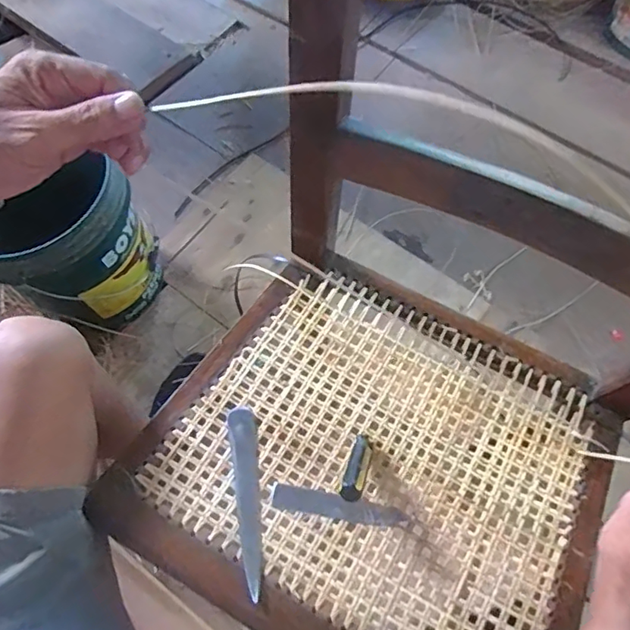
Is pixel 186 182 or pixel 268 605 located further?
pixel 186 182

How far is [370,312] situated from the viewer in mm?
624

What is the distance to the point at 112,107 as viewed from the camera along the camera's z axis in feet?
1.010

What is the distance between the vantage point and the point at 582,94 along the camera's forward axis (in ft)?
4.397

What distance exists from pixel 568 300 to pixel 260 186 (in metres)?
0.734

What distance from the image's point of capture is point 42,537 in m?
0.483

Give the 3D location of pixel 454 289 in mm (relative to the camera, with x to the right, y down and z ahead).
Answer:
(302, -56, 1128)

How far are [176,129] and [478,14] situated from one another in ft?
3.019

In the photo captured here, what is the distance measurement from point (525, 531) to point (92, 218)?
0.729 m

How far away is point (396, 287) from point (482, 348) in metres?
0.123

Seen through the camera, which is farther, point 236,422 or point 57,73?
point 236,422

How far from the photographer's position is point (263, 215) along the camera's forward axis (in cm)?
117.7

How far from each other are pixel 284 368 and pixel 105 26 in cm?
152.8

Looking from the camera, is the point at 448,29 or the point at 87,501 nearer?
the point at 87,501

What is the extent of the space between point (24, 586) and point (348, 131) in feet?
1.627

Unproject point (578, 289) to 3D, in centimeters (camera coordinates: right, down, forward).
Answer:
(57.2, -5.5, 113.4)

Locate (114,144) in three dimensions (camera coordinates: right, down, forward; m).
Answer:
(-0.131, -0.111, 0.338)

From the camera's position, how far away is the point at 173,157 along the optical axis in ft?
4.171

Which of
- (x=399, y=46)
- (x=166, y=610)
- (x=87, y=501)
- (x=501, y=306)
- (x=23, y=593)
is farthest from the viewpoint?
(x=399, y=46)

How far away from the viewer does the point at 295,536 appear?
0.520 meters

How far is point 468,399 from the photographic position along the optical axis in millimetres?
586

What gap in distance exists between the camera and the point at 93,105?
307mm

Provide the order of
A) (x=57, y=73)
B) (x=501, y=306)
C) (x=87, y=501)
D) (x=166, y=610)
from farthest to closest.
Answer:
1. (x=501, y=306)
2. (x=166, y=610)
3. (x=87, y=501)
4. (x=57, y=73)
